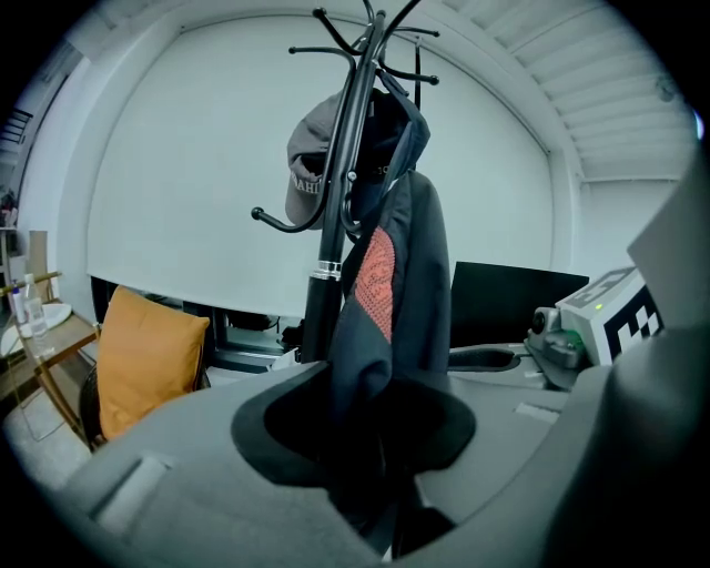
The coat rack at (333, 222) sits 20.3 cm from the camera.
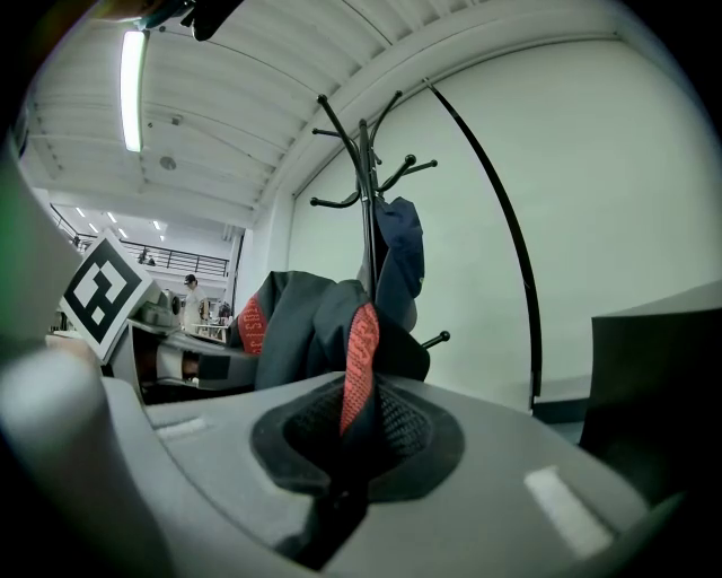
The red strip at (362, 362) sits 8.8 cm from the camera.
